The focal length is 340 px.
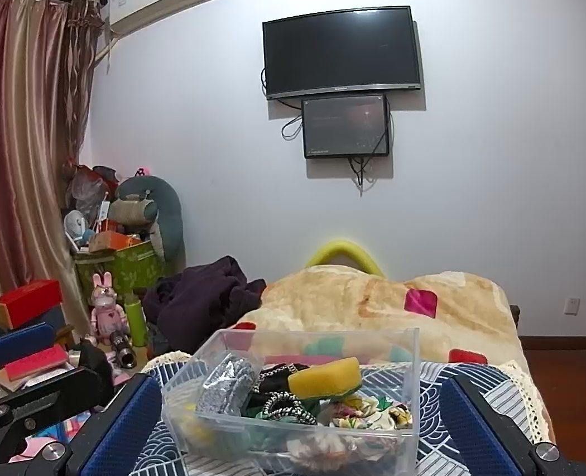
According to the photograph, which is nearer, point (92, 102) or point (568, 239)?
point (568, 239)

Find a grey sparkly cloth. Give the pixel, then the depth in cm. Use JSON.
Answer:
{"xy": [226, 383], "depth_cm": 30.5}

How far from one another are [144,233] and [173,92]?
841 millimetres

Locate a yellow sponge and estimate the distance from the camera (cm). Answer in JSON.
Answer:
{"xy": [325, 377], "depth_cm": 28.5}

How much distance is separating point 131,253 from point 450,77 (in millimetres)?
1785

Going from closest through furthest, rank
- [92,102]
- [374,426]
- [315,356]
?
[374,426], [315,356], [92,102]

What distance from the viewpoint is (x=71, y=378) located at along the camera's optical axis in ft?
0.38

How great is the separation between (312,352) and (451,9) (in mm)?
1745

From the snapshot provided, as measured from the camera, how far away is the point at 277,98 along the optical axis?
160.8cm

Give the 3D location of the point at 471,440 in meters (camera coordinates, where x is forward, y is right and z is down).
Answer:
(0.078, 0.052, 0.057)

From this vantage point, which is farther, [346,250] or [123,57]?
[123,57]

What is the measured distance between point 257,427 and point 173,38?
216.6 centimetres

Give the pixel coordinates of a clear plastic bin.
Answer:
(400, 460)

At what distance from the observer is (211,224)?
6.282 feet

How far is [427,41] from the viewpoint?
138.3cm

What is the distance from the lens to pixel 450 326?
72.9cm

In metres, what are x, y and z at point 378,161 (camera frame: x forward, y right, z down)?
(1.584, 0.399, -0.370)

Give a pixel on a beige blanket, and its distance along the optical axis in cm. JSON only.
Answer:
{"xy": [392, 306], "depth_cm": 81.7}

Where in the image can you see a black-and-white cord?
(286, 407)

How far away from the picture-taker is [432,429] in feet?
0.94

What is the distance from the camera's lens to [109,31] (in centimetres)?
186.1

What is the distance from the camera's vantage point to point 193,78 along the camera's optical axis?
1774mm
